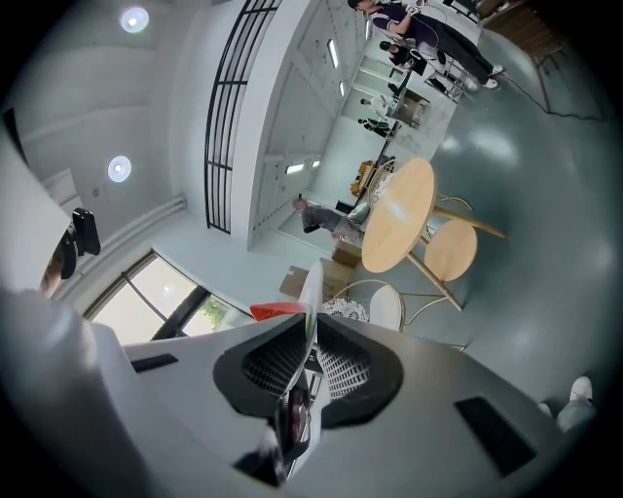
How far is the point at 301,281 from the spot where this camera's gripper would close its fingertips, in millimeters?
2665

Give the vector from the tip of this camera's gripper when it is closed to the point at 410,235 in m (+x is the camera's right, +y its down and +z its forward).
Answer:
(0.331, -0.080, 0.323)

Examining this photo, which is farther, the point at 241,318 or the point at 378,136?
the point at 378,136

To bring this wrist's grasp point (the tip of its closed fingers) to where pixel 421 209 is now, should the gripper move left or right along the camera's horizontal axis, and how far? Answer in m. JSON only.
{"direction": "right", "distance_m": 0.365}

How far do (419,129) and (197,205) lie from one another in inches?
227.96

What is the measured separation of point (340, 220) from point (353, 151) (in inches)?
195.61

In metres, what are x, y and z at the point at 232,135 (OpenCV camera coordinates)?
(-1.331, -1.822, 1.959)

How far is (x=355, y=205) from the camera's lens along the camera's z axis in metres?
6.44

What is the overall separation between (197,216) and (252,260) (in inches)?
83.72

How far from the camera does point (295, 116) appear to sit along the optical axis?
260.9cm

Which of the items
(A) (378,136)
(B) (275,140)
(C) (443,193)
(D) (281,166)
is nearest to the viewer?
(C) (443,193)

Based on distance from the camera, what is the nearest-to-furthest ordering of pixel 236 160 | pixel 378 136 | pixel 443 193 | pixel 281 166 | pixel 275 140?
pixel 443 193
pixel 236 160
pixel 275 140
pixel 281 166
pixel 378 136

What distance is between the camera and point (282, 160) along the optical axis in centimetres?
307.1

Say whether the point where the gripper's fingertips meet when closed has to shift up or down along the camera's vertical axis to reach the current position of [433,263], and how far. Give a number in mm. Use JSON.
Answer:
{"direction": "down", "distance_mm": 59}

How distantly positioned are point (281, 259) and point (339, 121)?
586.1cm

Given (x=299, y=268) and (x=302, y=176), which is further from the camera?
(x=302, y=176)

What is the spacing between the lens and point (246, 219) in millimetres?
2643

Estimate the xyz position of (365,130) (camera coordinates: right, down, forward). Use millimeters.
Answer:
(2201, -4623, 4922)

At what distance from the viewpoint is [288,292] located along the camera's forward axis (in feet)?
8.16

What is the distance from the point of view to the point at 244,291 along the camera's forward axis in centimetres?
245.0

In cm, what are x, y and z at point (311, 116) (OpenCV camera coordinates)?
(-1.3, -342.3, 320.0)

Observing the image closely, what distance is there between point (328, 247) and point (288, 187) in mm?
2325

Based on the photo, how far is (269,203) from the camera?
149.68 inches

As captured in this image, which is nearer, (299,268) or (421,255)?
(421,255)

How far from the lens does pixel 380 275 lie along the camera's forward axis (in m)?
1.86

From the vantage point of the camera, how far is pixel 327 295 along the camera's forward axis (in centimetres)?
260.6

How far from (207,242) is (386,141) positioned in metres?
7.03
